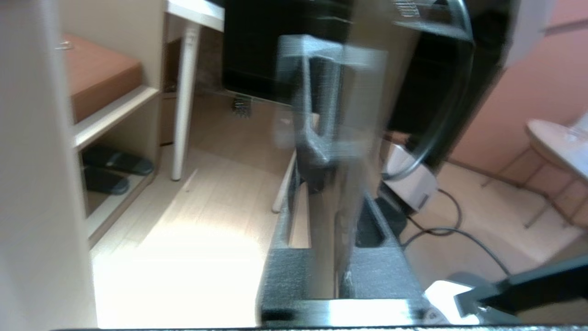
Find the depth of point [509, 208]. About 208.6 cm from the camera.
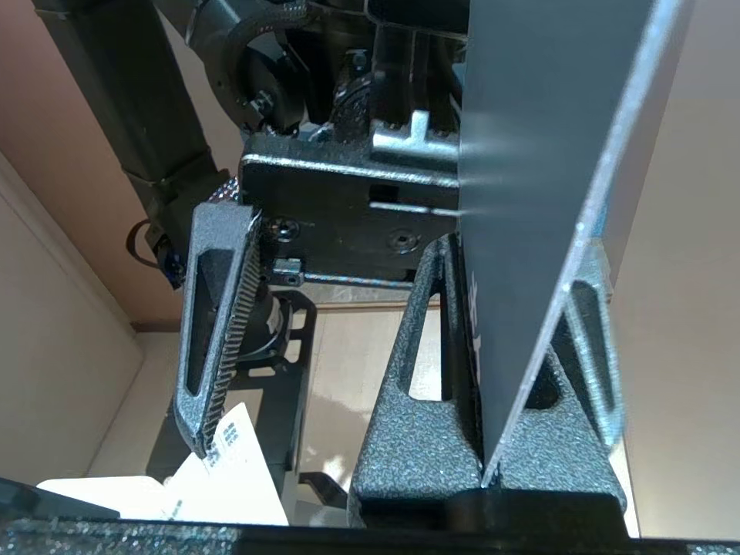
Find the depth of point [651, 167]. About 84.2 cm from the camera.
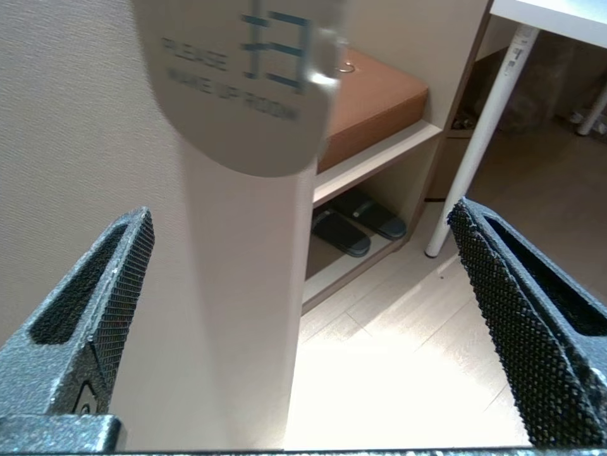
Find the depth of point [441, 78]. About 95.1 cm from the camera.
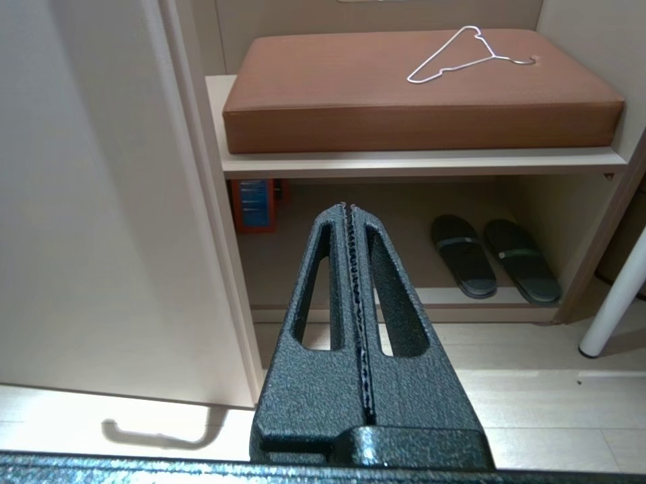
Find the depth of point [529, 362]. About 93.7 cm from the camera.
